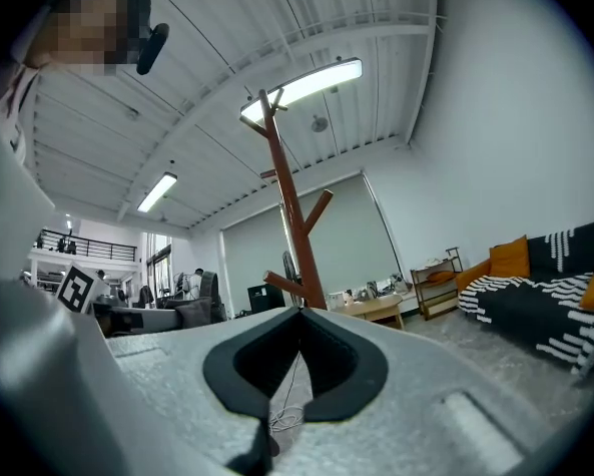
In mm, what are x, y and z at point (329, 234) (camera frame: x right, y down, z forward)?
(550, -51, 2558)

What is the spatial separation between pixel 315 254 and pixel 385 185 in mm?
1640

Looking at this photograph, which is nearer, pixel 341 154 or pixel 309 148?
pixel 309 148

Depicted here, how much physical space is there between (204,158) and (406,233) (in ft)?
10.31

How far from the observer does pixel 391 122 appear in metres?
1.77

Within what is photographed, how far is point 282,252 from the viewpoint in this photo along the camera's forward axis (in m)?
2.84

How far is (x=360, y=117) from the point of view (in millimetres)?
1683

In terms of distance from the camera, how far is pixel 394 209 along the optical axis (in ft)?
6.72

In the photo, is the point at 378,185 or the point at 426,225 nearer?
the point at 426,225

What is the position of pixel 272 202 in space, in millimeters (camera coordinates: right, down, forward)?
(-469, -679, 2879)

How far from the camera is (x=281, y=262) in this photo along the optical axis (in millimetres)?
2810

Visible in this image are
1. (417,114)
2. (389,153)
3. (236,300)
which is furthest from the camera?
(236,300)

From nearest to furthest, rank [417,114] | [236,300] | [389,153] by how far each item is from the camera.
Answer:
1. [417,114]
2. [389,153]
3. [236,300]

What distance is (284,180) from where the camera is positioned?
1.002ft

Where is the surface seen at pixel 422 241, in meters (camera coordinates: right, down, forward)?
(1.834, 0.050, 1.823)

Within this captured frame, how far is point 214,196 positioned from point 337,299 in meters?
2.94

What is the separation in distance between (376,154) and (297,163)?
4.611 ft

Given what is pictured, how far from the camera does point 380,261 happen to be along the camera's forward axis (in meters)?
2.18

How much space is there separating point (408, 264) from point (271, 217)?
254.9 cm

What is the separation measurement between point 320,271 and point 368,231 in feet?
3.40

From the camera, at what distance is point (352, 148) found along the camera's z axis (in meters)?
2.30

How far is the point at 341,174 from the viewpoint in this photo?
7.969 ft

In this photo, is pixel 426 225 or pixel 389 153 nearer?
pixel 426 225
